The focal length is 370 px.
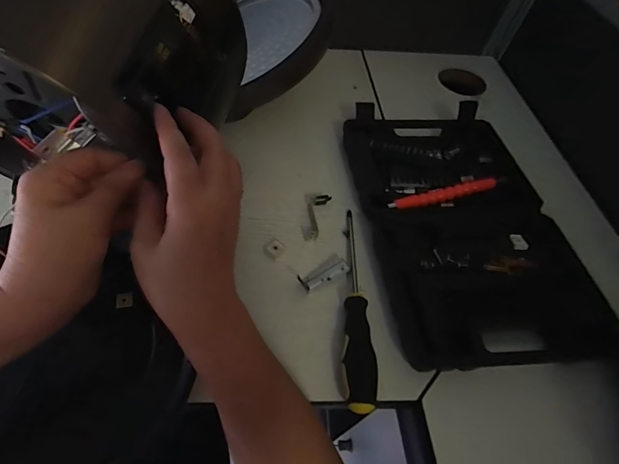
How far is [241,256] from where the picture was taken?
1.315 feet

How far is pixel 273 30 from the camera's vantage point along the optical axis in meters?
0.519

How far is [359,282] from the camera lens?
411mm

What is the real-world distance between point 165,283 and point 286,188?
0.274 meters

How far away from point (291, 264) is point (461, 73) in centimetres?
52.7

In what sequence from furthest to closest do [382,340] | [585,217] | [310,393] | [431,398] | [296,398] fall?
[585,217] > [431,398] > [382,340] > [310,393] > [296,398]

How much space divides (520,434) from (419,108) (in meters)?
0.456

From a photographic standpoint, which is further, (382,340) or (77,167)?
(382,340)

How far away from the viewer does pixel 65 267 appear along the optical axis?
0.202 m

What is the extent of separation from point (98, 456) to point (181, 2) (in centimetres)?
34.9

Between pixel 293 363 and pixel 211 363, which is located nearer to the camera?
pixel 211 363

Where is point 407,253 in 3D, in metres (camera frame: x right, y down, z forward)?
(0.104, 0.023, 0.418)

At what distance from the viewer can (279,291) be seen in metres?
0.384

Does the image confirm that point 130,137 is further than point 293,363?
No

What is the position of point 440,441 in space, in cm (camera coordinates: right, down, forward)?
(14.6, 23.7, 43.9)

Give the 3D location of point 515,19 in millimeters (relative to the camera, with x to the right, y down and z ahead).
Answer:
(359, -375, 702)

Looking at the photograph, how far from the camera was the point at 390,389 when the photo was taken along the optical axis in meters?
0.353

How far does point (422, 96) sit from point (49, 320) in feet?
2.005

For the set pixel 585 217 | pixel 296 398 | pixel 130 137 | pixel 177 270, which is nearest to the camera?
pixel 177 270

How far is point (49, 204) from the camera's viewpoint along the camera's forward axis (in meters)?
0.202

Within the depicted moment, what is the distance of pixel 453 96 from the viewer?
0.644 m

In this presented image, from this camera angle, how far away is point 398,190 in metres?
0.479

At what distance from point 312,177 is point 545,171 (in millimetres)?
377
